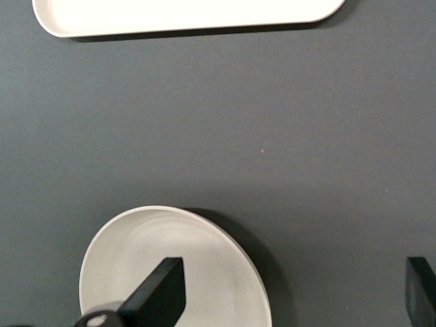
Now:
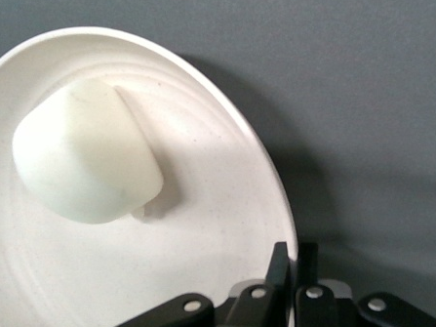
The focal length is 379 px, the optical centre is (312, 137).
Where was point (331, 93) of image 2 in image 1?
[286, 228]
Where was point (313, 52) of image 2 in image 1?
[277, 209]
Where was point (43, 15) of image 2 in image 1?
[132, 182]
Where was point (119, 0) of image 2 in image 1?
[176, 178]
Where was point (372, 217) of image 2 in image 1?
[310, 289]
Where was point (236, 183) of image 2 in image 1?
[242, 275]
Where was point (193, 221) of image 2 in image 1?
[219, 294]
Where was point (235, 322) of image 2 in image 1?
on the gripper
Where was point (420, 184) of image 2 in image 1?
[332, 272]
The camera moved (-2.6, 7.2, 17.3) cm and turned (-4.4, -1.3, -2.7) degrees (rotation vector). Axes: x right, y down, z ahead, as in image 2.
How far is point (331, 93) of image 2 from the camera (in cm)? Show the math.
In image 1: (286, 228)
Lens distortion: small
Corrected for the turn = (286, 228) rotated by (4.4, 1.3, 2.7) degrees = (291, 197)
Disparity in y = 197 - 93 = 104 px
Pixels from centre = 197 - 137 = 60 px
Depth = (focal length · move down - pixels from centre · move ahead) / disparity = (379 · 7.2 - 60 · 17.3) / 104 = (2728.8 - 1038) / 104 = 1690.8 / 104 = 16.3 cm
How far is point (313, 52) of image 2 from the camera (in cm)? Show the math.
In image 1: (277, 209)
Lens distortion: small
Corrected for the turn = (277, 209) rotated by (4.4, 1.3, 2.7) degrees = (283, 178)
Disparity in y = 178 - 52 = 126 px
Pixels from centre = 178 - 137 = 41 px
Depth = (focal length · move down - pixels from centre · move ahead) / disparity = (379 · 7.2 - 41 · 17.3) / 126 = (2728.8 - 709.3) / 126 = 2019.5 / 126 = 16.0 cm
